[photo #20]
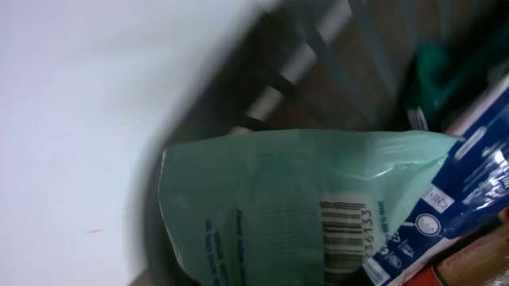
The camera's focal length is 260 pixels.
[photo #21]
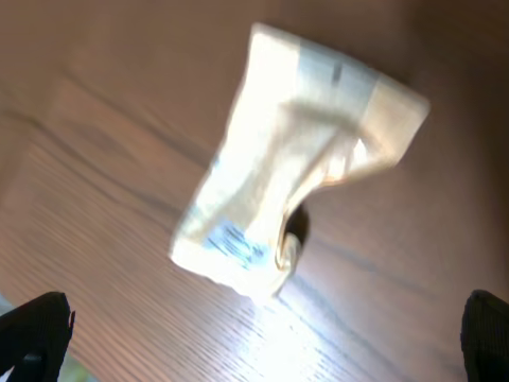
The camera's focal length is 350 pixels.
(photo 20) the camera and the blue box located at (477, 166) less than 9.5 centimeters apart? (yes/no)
no
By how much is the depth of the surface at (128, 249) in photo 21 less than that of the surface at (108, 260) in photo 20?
13.0 centimeters
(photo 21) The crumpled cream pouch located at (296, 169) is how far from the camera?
27.9 centimeters
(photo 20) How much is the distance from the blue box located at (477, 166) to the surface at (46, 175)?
42.2 centimeters
